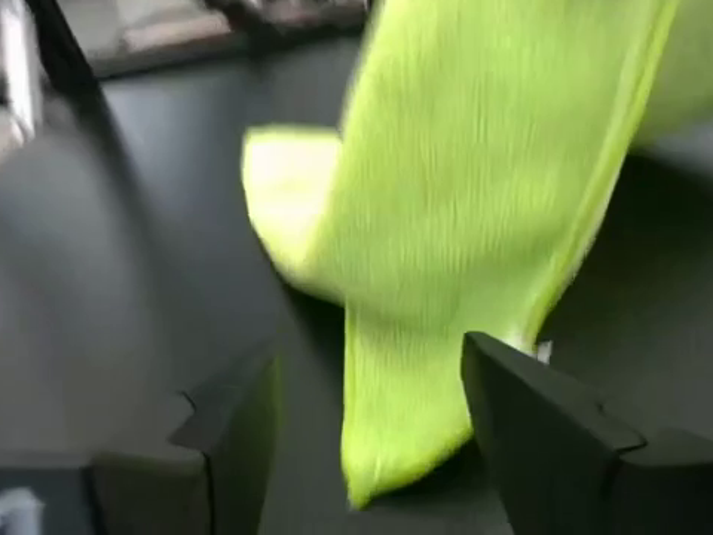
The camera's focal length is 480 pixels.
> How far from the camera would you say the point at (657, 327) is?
7.2 inches
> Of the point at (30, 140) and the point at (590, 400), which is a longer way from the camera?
The point at (30, 140)
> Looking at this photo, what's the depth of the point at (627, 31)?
5.1 inches
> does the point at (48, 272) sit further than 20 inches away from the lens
No
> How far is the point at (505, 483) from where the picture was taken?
3.4 inches
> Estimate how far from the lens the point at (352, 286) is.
6.4 inches
